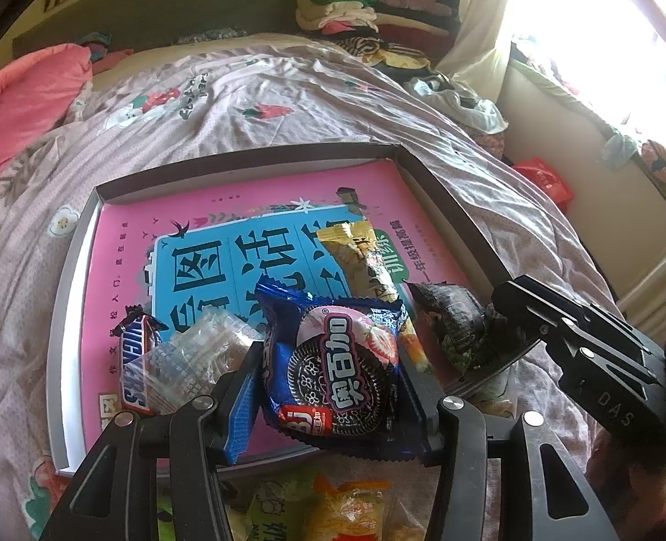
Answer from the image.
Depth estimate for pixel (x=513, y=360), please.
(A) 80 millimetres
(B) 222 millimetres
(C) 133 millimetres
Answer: C
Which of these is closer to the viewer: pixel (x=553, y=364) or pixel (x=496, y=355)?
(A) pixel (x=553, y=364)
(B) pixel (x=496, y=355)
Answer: B
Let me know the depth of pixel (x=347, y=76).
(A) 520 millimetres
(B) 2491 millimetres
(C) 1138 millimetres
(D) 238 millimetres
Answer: A
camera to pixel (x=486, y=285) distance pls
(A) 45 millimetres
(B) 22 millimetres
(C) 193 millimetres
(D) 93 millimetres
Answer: C
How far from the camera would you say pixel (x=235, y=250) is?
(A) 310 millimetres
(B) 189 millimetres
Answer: B
